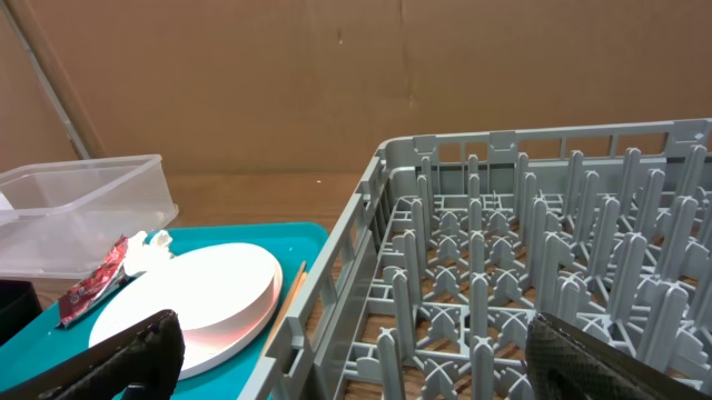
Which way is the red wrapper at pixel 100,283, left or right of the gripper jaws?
Left, no doubt.

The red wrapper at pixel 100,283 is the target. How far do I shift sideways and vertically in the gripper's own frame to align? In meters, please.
Move the gripper 0.297 meters left and 0.194 meters down.

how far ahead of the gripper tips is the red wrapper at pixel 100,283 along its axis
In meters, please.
0.266 meters along the approach axis.

